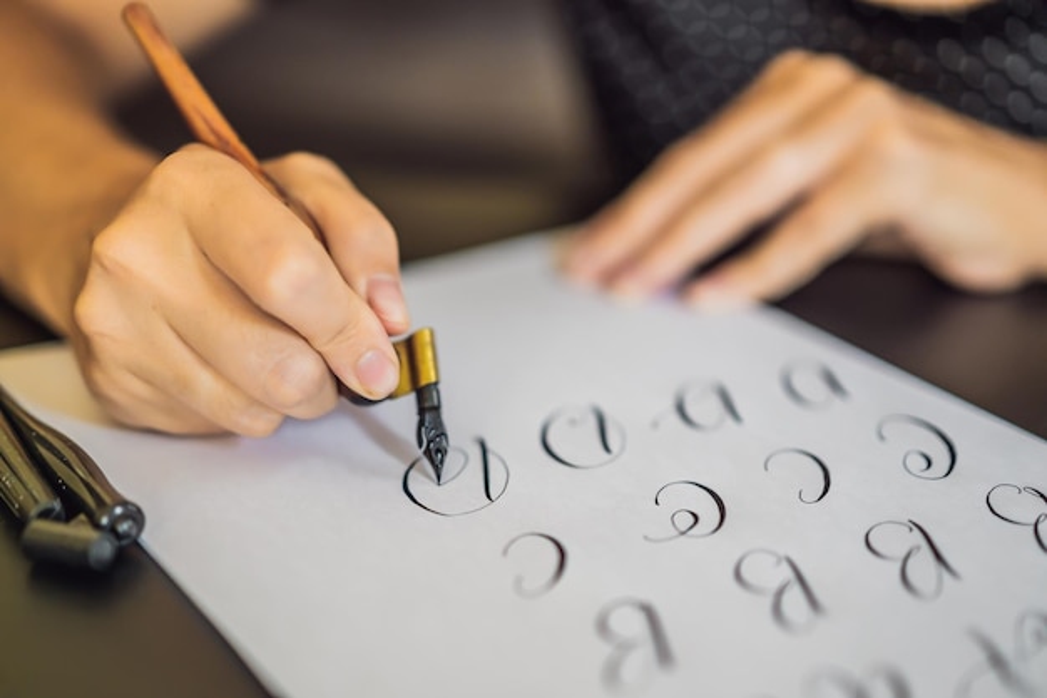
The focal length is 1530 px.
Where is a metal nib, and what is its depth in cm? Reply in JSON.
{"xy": [432, 429], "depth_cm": 37.6}
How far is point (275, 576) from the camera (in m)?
0.351
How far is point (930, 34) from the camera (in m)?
0.550
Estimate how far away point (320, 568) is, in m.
0.353
